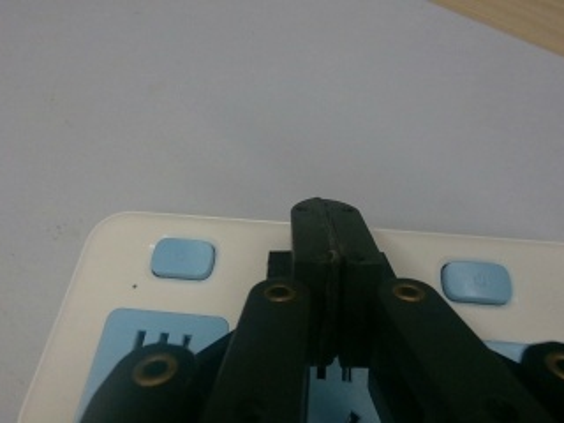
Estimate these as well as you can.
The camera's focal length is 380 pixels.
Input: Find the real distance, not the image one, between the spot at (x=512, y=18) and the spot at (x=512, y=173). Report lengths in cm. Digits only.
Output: 15.1
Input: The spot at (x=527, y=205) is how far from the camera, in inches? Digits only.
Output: 6.1
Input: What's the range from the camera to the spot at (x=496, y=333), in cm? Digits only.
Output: 10.1
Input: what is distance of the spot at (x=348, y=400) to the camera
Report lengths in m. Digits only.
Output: 0.089
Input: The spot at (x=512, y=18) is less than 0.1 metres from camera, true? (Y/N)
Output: N
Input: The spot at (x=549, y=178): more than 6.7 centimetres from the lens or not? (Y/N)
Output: Y
